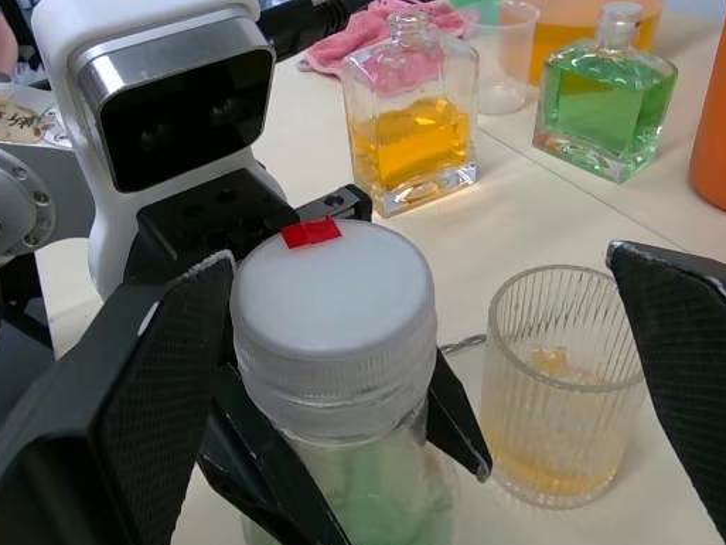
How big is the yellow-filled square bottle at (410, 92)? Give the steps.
Actual size ≈ 14.8 cm
Opposite edges: (410, 12), (410, 207)
Size in pixels = 207 − 12 = 195 px
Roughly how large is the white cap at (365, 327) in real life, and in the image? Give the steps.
Actual size ≈ 3.9 cm
Opposite edges: (235, 340), (437, 320)
Size in pixels = √((437 − 235)² + (340 − 320)²) = 203 px
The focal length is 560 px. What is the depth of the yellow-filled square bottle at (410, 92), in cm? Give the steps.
Distance = focal length × actual size ÷ size in pixels = 560 × 14.8 ÷ 195 = 42.5 cm
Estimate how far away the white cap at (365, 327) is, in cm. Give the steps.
Distance = focal length × actual size ÷ size in pixels = 560 × 3.9 ÷ 203 = 10.8 cm
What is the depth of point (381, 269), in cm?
11.2
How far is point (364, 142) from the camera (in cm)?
42.4
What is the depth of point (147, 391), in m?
0.07
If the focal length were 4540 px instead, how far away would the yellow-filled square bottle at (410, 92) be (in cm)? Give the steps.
Distance = focal length × actual size ÷ size in pixels = 4540 × 14.8 ÷ 195 = 344.6 cm
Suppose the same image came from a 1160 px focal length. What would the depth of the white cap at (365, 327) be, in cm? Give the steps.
Distance = focal length × actual size ÷ size in pixels = 1160 × 3.9 ÷ 203 = 22.3 cm
